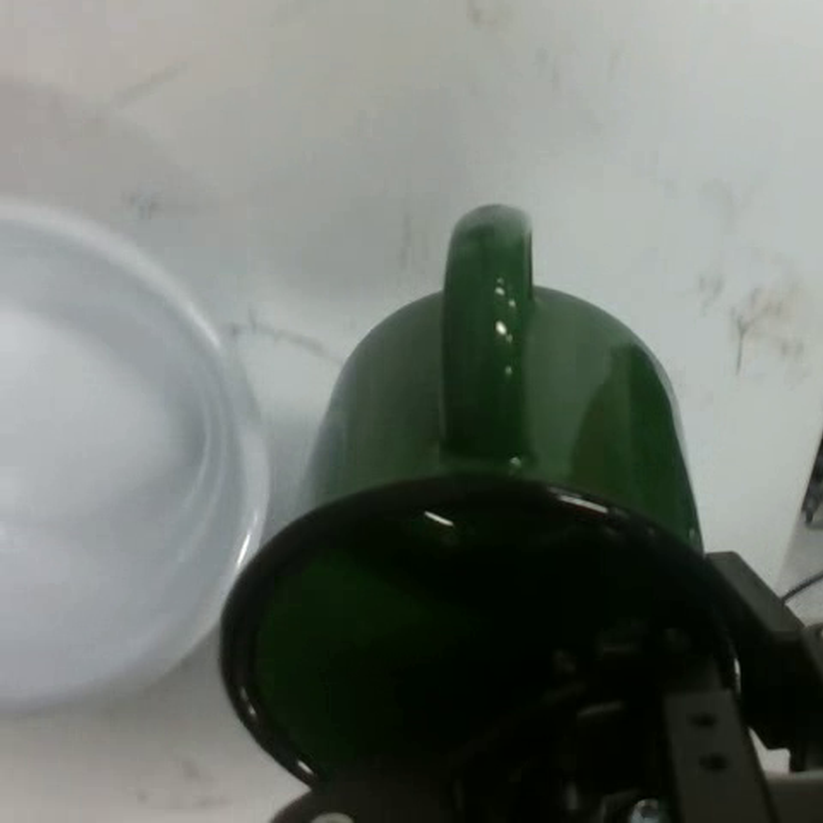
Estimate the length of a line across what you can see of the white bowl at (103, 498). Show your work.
Actual size ≈ 12.0 cm
Edges: (134, 251), (134, 684)
Size in the image = 684 − 251 = 433 px
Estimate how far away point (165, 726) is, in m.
0.373
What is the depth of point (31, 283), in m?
0.333
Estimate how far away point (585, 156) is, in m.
0.353
